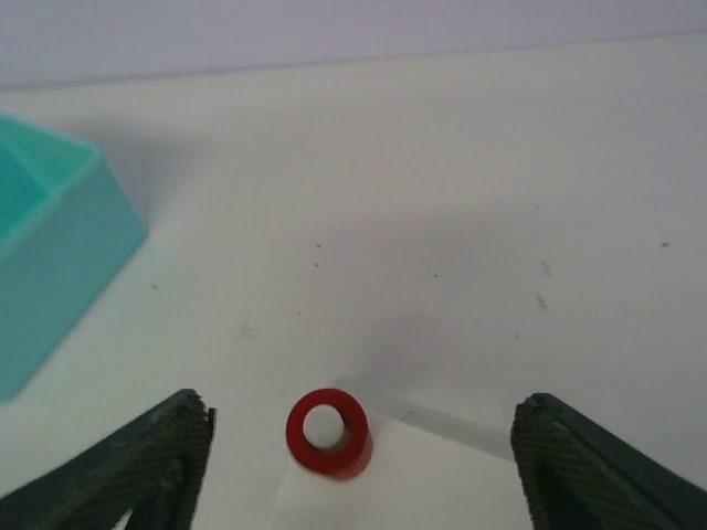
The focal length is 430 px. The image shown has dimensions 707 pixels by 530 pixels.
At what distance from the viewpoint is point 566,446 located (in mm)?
75

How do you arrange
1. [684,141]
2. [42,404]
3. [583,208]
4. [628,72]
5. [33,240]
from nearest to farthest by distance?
1. [33,240]
2. [42,404]
3. [583,208]
4. [684,141]
5. [628,72]

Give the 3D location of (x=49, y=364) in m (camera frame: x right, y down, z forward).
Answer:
(-0.182, 0.058, 0.254)

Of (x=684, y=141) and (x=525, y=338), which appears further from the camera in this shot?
(x=684, y=141)

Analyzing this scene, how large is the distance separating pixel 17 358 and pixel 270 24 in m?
0.275

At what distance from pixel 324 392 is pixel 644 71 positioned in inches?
14.40

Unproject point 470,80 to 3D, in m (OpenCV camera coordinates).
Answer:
(0.095, -0.154, 0.355)

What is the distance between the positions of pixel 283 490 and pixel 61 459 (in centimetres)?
12.2

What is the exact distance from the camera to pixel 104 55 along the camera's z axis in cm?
34.1

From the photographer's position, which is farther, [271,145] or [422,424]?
[271,145]

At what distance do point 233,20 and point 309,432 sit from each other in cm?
29.9

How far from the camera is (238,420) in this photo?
230 mm

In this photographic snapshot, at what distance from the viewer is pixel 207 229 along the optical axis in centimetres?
29.7

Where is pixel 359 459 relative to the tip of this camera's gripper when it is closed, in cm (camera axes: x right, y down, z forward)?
(0.1, 4.4, 7.7)

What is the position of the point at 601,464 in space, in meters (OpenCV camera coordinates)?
(0.037, 0.030, 0.065)

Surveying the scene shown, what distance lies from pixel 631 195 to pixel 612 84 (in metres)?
0.115

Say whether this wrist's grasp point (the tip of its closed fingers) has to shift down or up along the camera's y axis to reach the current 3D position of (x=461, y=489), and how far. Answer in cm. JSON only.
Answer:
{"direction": "down", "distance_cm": 7.1}

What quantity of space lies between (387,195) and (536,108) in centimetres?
14.3

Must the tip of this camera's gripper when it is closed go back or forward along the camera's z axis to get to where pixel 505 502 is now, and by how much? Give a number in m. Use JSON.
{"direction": "forward", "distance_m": 0.099}

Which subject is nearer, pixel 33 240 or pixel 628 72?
pixel 33 240

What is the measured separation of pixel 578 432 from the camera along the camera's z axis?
72mm

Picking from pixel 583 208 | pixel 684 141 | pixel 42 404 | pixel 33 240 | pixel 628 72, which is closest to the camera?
pixel 33 240

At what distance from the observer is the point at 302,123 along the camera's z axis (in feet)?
1.130

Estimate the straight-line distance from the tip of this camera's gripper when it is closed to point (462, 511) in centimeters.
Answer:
13.5

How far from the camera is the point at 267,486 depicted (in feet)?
0.695

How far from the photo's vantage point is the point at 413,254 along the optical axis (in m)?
0.274

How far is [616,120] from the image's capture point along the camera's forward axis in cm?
32.0
